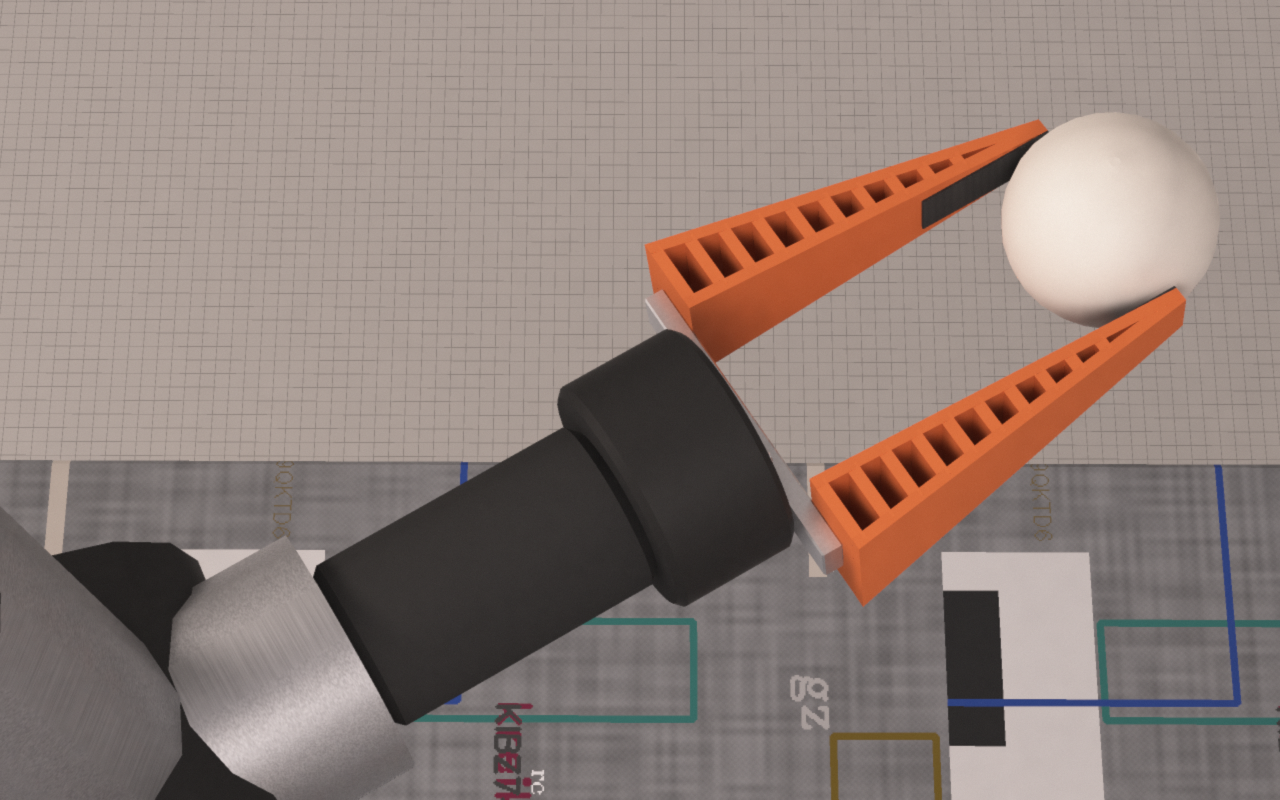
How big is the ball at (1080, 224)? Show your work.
True span ≈ 5.5 cm
Opposite edges: (1005, 250), (1211, 181)
Span in the image = √((1211 − 1005)² + (250 − 181)²) = 217 px
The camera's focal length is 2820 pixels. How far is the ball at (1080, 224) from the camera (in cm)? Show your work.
Depth = focal length × true span ÷ span in the image = 2820 × 5.5 ÷ 217 = 71.5 cm
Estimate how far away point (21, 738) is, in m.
0.60
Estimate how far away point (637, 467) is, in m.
0.69
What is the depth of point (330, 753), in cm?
67.5
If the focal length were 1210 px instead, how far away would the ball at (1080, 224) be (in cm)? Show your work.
Depth = focal length × true span ÷ span in the image = 1210 × 5.5 ÷ 217 = 30.7 cm
